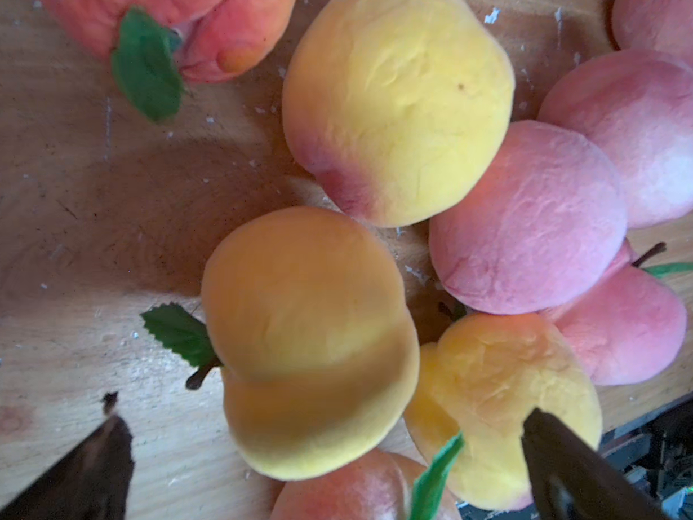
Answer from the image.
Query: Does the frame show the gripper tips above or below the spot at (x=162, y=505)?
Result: Above.
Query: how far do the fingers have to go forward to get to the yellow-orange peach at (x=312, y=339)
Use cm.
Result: 1.6 cm.
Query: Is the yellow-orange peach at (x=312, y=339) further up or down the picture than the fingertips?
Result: Up.
